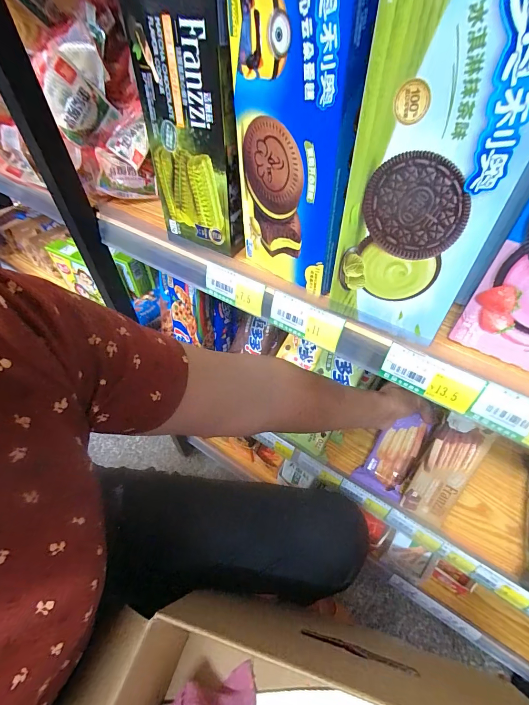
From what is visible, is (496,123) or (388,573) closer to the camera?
(496,123)

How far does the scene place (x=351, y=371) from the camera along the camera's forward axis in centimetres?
49.1

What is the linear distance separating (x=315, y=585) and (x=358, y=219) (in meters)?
0.424

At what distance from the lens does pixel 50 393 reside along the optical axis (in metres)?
0.181

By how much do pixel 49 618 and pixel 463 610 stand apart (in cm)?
74.0

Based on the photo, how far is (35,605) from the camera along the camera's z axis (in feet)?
0.593

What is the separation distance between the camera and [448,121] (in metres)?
0.188

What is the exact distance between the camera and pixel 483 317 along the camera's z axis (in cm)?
26.2

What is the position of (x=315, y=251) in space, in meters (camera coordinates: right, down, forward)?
(0.046, -0.087, 0.305)

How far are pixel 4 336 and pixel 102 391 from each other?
63 millimetres

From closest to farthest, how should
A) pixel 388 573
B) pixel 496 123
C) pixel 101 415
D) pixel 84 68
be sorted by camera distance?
pixel 496 123 → pixel 101 415 → pixel 84 68 → pixel 388 573

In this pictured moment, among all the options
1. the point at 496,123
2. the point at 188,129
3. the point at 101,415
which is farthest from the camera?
the point at 188,129

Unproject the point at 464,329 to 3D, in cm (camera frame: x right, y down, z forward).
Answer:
(16.8, -1.7, 27.7)

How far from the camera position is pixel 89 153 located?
492 mm

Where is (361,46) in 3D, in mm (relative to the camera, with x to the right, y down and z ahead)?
(55, -172, 205)

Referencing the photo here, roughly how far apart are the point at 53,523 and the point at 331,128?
12.21 inches

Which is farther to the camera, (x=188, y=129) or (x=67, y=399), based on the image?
(x=188, y=129)

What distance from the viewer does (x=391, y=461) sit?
1.586ft

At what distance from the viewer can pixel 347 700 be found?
0.346 metres

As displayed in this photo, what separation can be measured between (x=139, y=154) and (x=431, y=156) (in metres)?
0.400

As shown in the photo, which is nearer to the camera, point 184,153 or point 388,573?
point 184,153

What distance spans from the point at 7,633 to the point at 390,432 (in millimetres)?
473

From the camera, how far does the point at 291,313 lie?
0.343 metres
